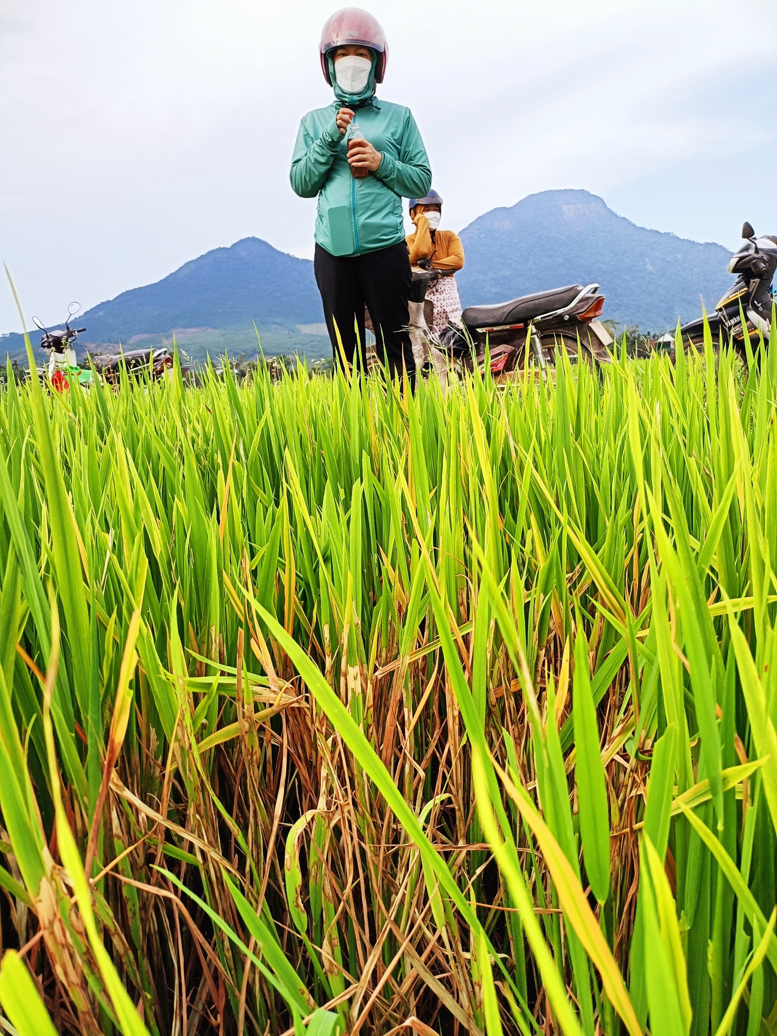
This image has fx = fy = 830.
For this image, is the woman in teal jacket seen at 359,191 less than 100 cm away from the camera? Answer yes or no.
No
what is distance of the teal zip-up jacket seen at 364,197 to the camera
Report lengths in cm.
Roughly 278.3 cm
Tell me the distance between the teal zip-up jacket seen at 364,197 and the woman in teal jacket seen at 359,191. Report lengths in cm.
Roughly 2.8 cm
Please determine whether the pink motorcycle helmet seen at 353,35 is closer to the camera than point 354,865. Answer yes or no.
No
